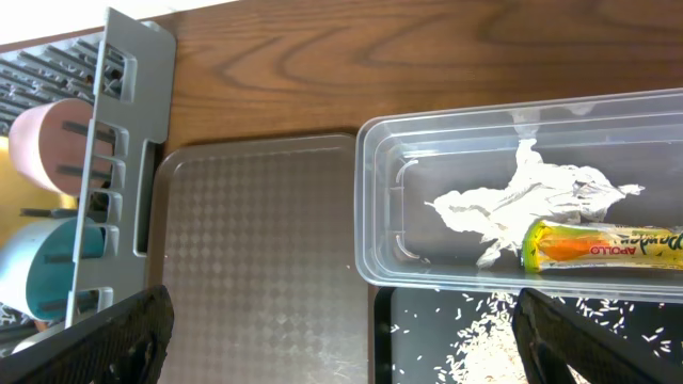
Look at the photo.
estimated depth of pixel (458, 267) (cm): 33.2
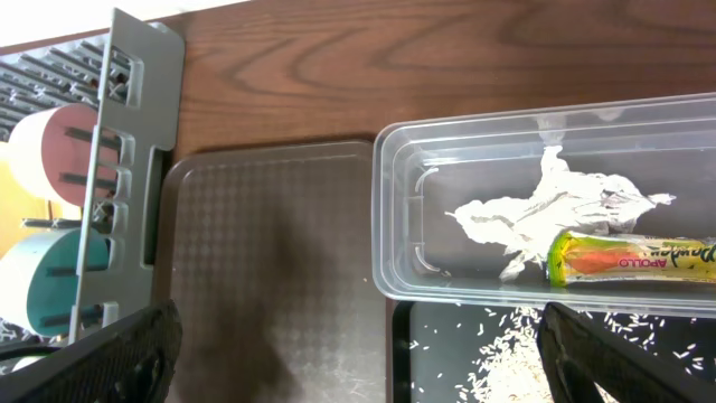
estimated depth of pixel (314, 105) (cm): 42.1
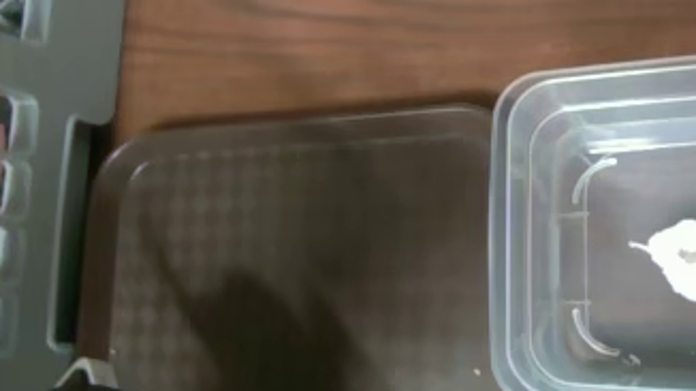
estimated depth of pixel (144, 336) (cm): 46.5
